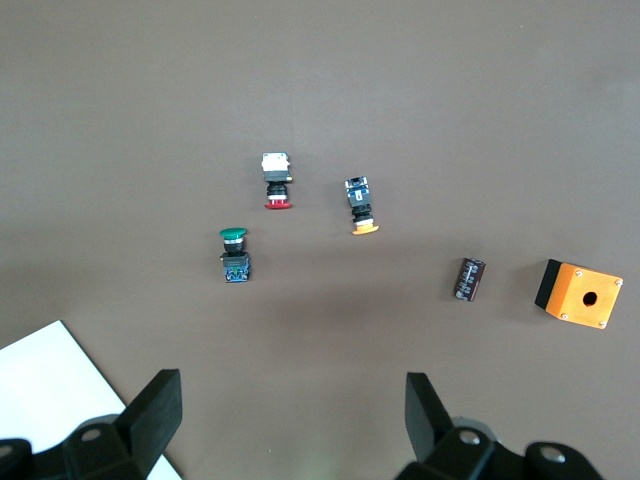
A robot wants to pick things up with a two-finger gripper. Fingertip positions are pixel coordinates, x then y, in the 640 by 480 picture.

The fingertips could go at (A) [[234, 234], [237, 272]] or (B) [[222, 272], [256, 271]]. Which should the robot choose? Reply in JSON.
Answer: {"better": "B", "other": "too_narrow"}

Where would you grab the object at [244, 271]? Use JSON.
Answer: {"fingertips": [[216, 255], [255, 252]]}

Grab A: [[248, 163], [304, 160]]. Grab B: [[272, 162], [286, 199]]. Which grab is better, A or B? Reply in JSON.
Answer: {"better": "A", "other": "too_narrow"}

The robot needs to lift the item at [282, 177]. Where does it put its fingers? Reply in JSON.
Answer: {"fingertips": [[259, 181], [298, 181]]}

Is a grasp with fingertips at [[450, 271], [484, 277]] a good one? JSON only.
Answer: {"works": true}

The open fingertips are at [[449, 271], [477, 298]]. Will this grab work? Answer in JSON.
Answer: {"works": true}

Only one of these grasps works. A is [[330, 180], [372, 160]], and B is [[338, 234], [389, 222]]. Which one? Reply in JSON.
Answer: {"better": "B", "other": "slips"}

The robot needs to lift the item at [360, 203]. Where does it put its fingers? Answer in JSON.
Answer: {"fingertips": [[343, 208], [375, 200]]}

